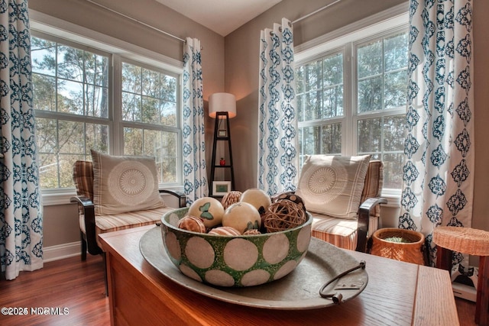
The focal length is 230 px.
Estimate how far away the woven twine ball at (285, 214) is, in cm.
50.1
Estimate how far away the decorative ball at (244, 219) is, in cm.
51.3
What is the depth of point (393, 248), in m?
1.571
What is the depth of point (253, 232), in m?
0.468
